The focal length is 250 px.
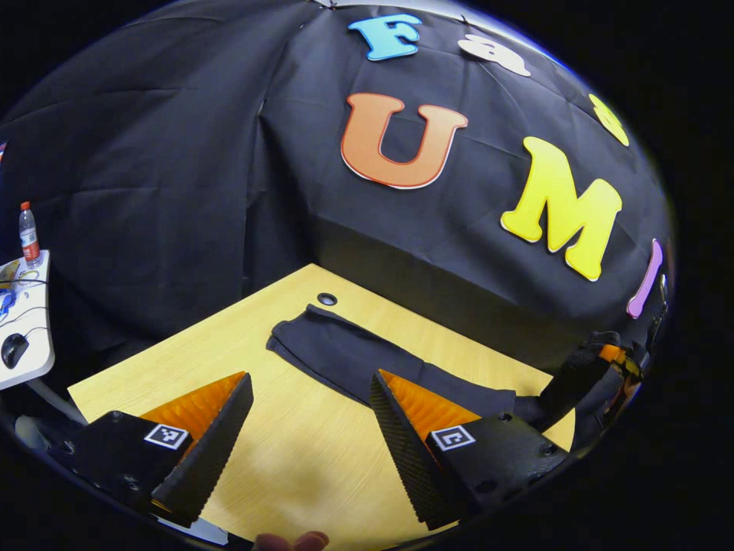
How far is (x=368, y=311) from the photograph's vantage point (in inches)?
25.08

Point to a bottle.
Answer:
(30, 236)

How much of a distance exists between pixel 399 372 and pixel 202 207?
0.723 metres

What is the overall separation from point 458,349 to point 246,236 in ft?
2.518

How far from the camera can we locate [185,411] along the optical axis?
0.239 ft

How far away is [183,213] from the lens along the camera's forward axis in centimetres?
53.9

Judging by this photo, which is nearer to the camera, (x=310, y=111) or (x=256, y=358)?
(x=256, y=358)

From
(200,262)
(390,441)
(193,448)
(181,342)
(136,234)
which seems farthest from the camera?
(200,262)

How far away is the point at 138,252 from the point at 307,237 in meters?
0.529

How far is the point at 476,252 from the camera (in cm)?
57.0

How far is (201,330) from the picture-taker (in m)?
0.364

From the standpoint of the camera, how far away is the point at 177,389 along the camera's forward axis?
0.780 ft

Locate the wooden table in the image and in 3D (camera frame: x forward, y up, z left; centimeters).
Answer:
[290, 451], at (23.4, -26.7, 8.6)

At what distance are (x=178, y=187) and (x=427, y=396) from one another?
75.5 centimetres

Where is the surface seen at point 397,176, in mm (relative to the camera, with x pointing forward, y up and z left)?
(579, 284, -87)

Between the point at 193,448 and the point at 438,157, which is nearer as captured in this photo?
the point at 193,448

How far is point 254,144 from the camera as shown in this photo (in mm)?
616

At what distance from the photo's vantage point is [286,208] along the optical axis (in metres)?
0.721

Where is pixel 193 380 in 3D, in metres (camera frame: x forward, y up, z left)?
(0.267, -0.183, 0.251)

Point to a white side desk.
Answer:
[30,344]
